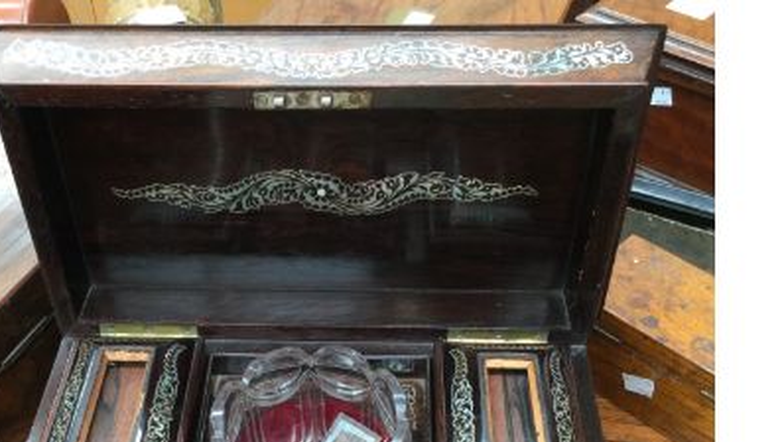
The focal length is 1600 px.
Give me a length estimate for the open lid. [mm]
334
